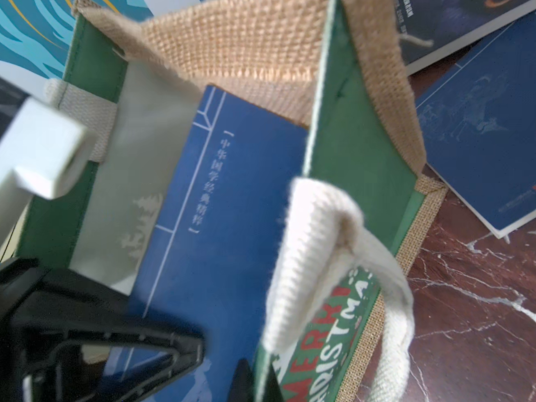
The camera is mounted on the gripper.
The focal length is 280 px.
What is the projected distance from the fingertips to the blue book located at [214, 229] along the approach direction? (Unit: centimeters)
5.0 centimeters from the fingertips.
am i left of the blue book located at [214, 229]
No.
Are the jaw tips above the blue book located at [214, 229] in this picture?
No.
